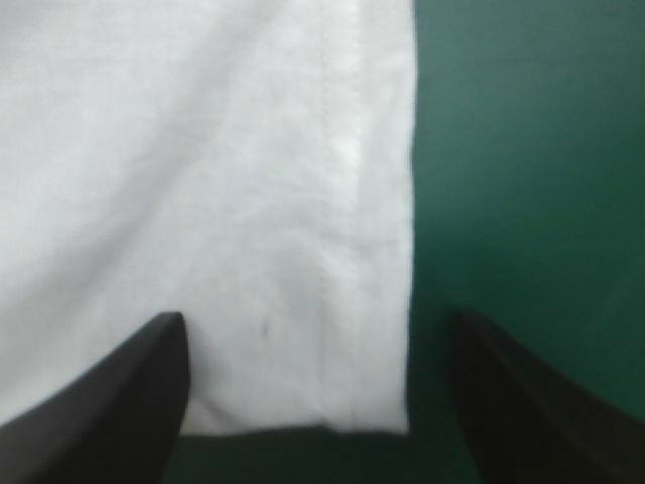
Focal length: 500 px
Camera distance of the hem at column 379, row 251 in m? 0.119m
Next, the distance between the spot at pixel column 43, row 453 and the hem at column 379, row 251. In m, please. 0.077m
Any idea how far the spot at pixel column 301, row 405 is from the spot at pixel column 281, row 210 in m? 0.050m
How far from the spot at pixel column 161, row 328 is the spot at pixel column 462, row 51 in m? 0.088m
